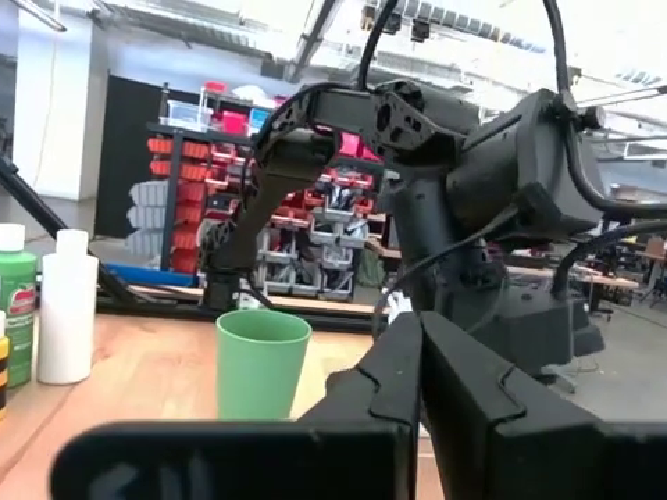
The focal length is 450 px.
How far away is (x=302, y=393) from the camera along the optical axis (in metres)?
0.562

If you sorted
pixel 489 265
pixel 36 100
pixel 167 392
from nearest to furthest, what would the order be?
1. pixel 489 265
2. pixel 167 392
3. pixel 36 100

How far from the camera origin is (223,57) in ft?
15.408

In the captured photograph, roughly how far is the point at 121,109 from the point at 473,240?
389.4cm

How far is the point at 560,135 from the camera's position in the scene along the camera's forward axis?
0.242 meters

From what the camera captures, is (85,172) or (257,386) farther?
(85,172)

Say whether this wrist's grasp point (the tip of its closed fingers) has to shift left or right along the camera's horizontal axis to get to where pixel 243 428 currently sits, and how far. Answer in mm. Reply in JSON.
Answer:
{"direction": "left", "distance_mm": 27}

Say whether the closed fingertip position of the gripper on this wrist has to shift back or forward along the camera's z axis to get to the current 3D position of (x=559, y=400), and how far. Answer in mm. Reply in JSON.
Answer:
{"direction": "back", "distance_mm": 47}

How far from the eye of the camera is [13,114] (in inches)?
155.77

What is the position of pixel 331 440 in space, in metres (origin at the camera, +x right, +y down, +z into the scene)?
(0.000, 0.015, 0.036)

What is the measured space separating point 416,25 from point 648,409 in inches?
133.78

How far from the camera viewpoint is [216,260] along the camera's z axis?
738 millimetres

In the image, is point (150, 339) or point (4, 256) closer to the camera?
point (4, 256)

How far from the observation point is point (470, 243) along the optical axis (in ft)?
0.881

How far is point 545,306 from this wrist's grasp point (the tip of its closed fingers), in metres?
0.163

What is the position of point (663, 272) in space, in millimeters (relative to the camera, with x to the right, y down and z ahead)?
(3864, 268, 4946)

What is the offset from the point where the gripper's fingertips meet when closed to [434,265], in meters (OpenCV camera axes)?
(0.044, -0.009, 0.176)

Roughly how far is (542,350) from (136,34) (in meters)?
5.193

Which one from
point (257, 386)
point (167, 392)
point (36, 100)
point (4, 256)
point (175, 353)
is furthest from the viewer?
point (36, 100)

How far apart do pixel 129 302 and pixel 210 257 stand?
0.458 ft

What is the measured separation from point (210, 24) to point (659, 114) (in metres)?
4.663

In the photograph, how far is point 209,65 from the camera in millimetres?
4667

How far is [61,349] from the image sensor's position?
0.499 m

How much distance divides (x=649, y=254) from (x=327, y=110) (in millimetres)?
5724

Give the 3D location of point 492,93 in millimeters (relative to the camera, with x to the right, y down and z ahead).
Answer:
(1643, -1610, 4539)

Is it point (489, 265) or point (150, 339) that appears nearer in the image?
point (489, 265)

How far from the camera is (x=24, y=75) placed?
3966 mm
